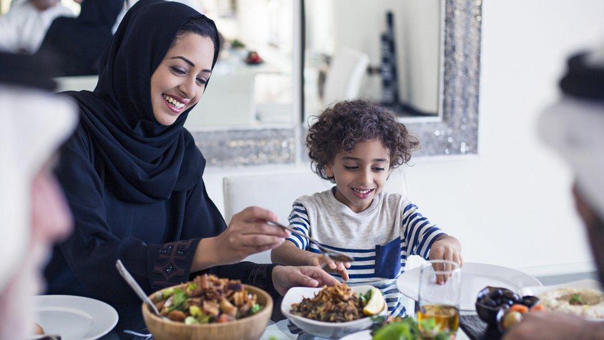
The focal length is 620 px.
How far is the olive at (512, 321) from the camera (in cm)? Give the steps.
Edge pixels: (503, 327), (521, 313)
Physical size across the line of sight ≈ 3.7 cm
Size in pixels = √((521 - 503)² + (327 - 313)²) = 23 px
Distance = focal length · physical size / size in pixels = 620 · 3.7 / 23 = 99.7 cm
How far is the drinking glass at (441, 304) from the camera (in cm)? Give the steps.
Edge pixels: (453, 262), (450, 339)
Physical size across the line of sight ≈ 13.4 cm
Size in pixels = √((453 - 450)² + (339 - 262)²) = 77 px
Distance = focal length · physical size / size in pixels = 620 · 13.4 / 77 = 107.9 cm
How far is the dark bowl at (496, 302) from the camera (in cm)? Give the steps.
Edge pixels: (510, 289), (481, 320)
Physical size across the line of sight ≈ 7.6 cm
Size in pixels = √((510 - 481)² + (320 - 289)²) = 42 px
Distance = focal length · physical size / size in pixels = 620 · 7.6 / 42 = 112.2 cm
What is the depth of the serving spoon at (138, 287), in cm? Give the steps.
Edge pixels: (116, 261), (159, 316)
Physical size across the line of sight ≈ 11.4 cm
Size in pixels = √((159 - 116)² + (316 - 261)²) = 70 px
Distance = focal length · physical size / size in pixels = 620 · 11.4 / 70 = 101.0 cm
